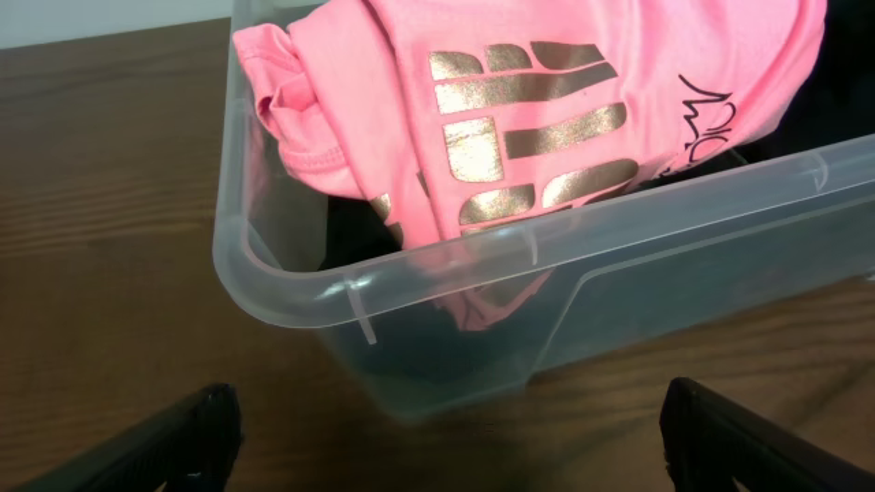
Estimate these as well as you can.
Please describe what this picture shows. A pink garment with metallic printed shapes lies bunched up in a translucent container on a dark wooden surface, with two black gripper fingers visible at the bottom edge.
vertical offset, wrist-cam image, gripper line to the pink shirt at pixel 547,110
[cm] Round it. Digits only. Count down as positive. -5
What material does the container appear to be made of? The container appears to be made of translucent plastic.
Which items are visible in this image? A pink garment, a translucent container, a dark wooden surface and two black gripper fingers are visible.
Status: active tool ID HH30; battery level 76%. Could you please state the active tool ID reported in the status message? The active tool ID is HH30.
